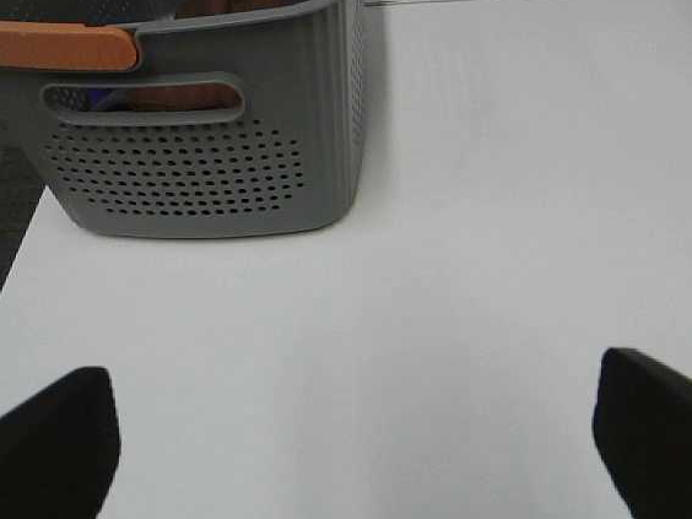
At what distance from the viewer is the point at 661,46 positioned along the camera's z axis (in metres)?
0.592

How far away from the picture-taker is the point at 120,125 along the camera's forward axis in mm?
378

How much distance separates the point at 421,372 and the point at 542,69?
34.8cm

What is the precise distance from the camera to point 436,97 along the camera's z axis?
0.563m

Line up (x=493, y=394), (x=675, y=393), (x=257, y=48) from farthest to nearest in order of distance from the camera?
(x=493, y=394), (x=257, y=48), (x=675, y=393)

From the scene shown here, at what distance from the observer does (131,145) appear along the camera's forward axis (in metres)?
0.391

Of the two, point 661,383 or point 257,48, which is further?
point 257,48

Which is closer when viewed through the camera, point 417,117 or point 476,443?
point 476,443

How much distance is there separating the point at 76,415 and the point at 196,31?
0.260 metres

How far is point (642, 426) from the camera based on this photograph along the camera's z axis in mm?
105

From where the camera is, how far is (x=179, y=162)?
40.3cm

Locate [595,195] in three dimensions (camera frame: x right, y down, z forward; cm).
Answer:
(19.6, -5.0, 47.6)

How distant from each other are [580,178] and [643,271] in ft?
0.319

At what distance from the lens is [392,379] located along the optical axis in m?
0.389

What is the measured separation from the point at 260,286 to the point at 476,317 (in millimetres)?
155

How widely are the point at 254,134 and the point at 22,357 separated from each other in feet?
0.719

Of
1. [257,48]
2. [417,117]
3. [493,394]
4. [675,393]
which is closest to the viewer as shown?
[675,393]

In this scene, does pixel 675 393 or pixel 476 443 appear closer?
pixel 675 393

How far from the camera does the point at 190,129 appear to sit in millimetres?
378

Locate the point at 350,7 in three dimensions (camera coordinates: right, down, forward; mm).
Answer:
(3, -150, 358)

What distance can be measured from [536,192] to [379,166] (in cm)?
12.9

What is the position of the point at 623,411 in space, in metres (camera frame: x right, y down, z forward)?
(0.050, 0.027, 0.111)

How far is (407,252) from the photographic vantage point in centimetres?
45.2
